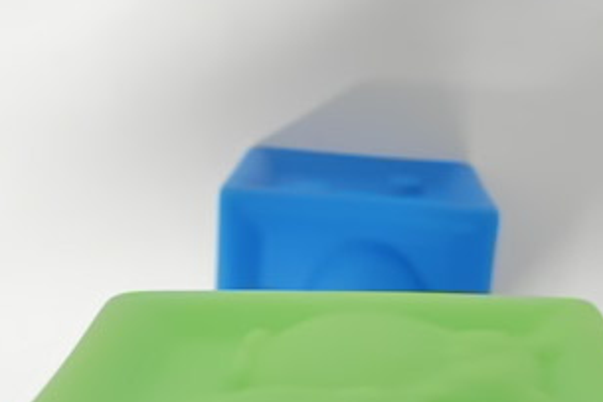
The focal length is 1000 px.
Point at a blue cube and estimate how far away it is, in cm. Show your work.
Pixel: (311, 220)
Opposite edges: (219, 217), (496, 222)
Apparent size = √((496 − 219)² + (222 − 217)²) = 277 px
Real size ≈ 5.4 cm
Depth = focal length × real size / apparent size = 1000 × 5.4 / 277 = 19.5 cm
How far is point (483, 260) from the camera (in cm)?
19.8
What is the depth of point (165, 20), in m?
0.229
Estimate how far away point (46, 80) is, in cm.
23.4
